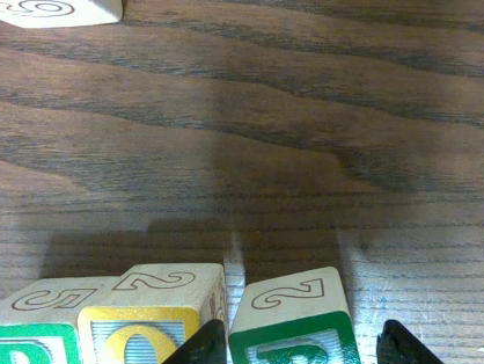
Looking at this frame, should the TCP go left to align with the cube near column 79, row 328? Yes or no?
yes
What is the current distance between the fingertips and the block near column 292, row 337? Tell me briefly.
0.9 centimeters away.
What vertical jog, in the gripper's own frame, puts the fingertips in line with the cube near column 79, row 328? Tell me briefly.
Estimate: 0.7 centimeters up.
